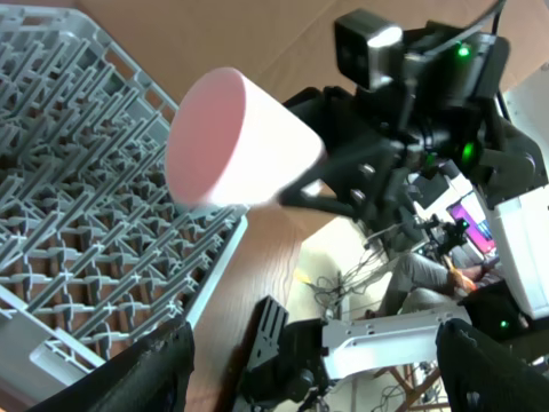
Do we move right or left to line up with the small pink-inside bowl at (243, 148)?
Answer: left
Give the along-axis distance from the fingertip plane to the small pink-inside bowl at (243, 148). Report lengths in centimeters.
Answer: 10.7cm
